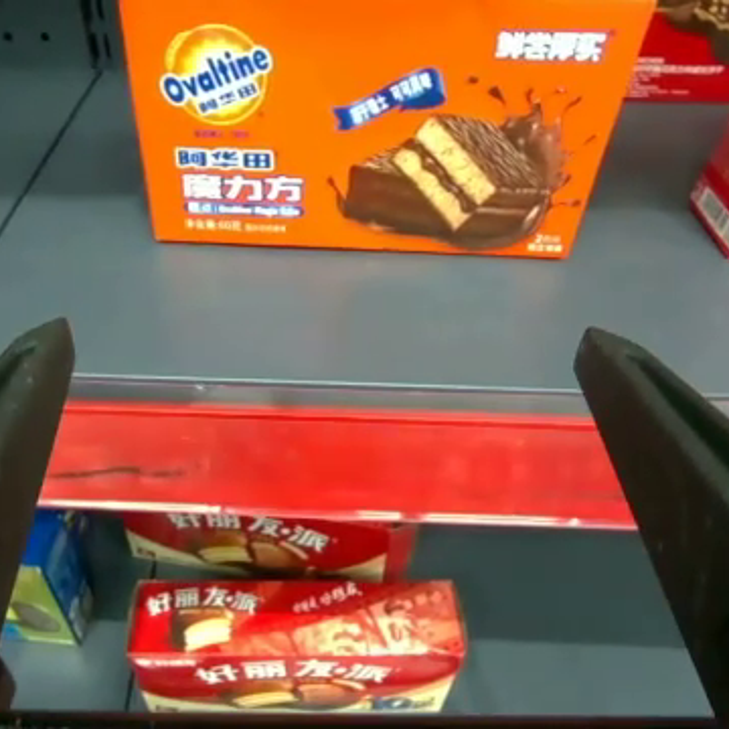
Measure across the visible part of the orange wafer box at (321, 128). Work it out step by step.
Actual span ~ 18.4 cm
Edge pixels: (138, 128), (612, 128)
Span in the image = 612 - 138 = 474 px
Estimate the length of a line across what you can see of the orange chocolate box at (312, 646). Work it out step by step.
Actual span ~ 25.6 cm
Edge pixels: (130, 646), (464, 646)
Span in the image = 464 - 130 = 334 px
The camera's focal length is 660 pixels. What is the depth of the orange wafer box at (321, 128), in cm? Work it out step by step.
Distance from the camera = focal length * actual span / span in the image = 660 * 18.4 / 474 = 25.6 cm
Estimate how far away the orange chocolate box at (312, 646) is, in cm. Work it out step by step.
Distance from the camera = focal length * actual span / span in the image = 660 * 25.6 / 334 = 50.6 cm
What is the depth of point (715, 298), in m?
0.268
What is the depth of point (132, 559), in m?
0.677
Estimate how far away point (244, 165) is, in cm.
27.6
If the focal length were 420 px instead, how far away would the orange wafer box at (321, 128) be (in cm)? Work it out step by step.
Distance from the camera = focal length * actual span / span in the image = 420 * 18.4 / 474 = 16.3 cm
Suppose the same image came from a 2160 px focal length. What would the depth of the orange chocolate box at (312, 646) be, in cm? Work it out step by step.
Distance from the camera = focal length * actual span / span in the image = 2160 * 25.6 / 334 = 165.6 cm
